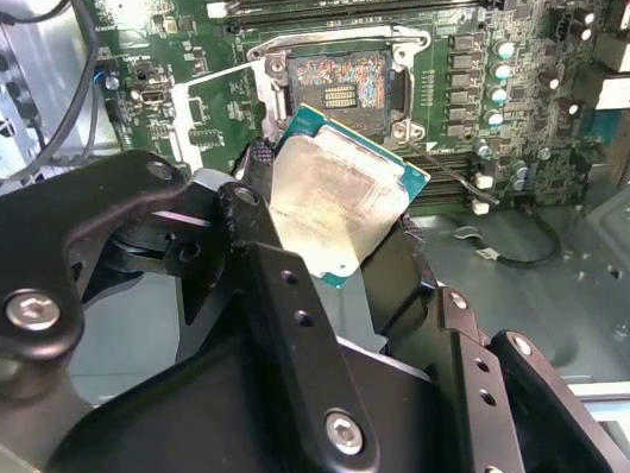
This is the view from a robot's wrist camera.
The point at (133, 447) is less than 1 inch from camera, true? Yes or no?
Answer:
no
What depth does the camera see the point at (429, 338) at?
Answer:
4.3 inches
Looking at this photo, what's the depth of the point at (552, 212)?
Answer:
12.8 inches
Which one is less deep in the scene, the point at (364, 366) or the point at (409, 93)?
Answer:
the point at (364, 366)
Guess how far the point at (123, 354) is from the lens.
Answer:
9.8 inches
